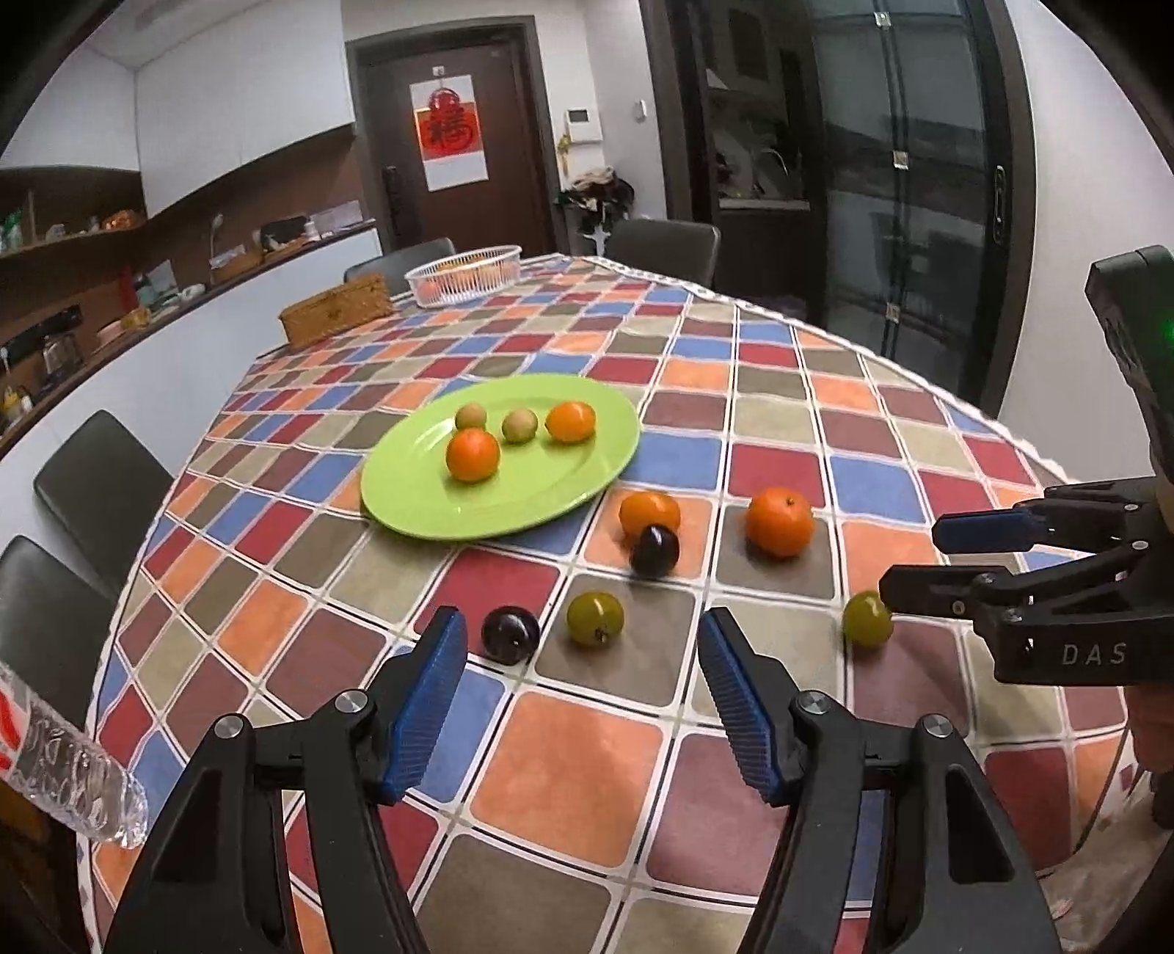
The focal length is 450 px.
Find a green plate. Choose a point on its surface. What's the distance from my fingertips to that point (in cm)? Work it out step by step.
Where the fingertips would meet: pixel (581, 616), depth ≈ 13.1 cm
Green plate: pixel (544, 478), depth ≈ 31.5 cm
Forward = object depth - fingertip depth = 31.5 - 13.1 = 18.4 cm
Right of the fingertips ≈ -2.6 cm
Down from the fingertips ≈ -4.9 cm
Total distance = √(forward² + right² + down²) = √(18.4² + (-2.6)² + (-4.9)²) = 19.2 cm
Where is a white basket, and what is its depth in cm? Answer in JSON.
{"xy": [454, 279], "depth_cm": 79.0}
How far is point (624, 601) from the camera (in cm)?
23.1
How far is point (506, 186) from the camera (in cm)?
201.4
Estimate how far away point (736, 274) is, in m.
2.025
